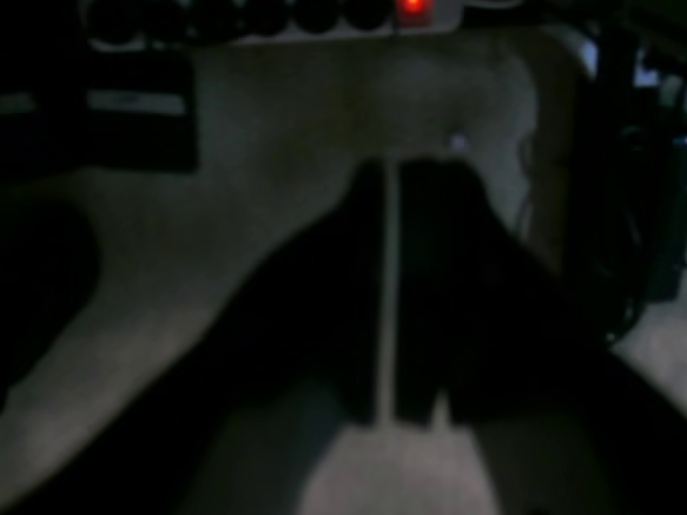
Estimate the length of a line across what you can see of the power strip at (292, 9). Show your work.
Real size ≈ 30.2 cm
Opposite edges: (80, 21), (462, 0)
Apparent size = sqrt((462 - 80)^2 + (21 - 0)^2) = 383 px
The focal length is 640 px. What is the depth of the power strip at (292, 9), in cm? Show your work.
Depth = focal length * real size / apparent size = 640 * 30.2 / 383 = 50.5 cm
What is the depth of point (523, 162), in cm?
66.5
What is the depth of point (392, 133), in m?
0.65
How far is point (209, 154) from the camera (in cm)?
66.0
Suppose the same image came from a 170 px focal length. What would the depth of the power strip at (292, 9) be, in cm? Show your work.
Depth = focal length * real size / apparent size = 170 * 30.2 / 383 = 13.4 cm
